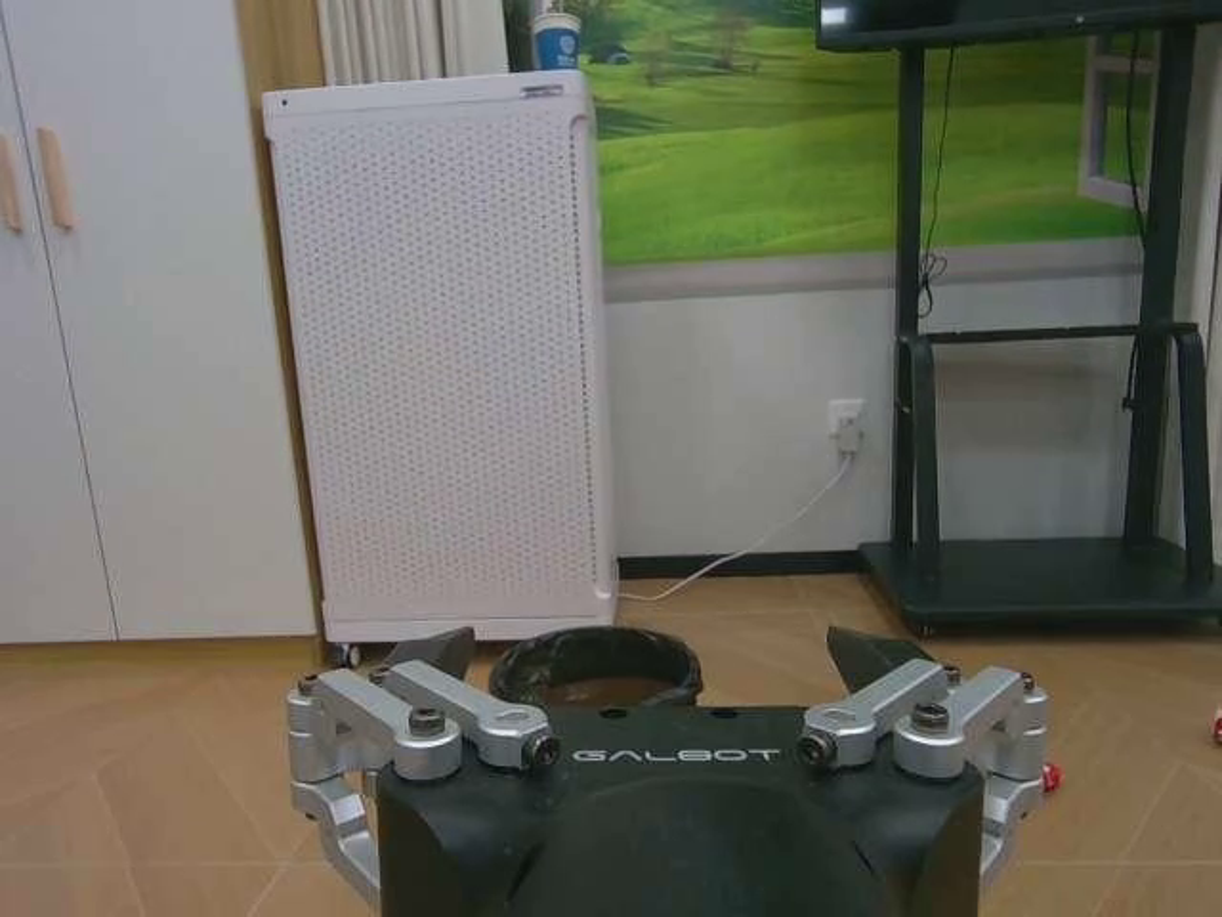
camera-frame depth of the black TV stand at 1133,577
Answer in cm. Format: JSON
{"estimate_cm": 151.2}
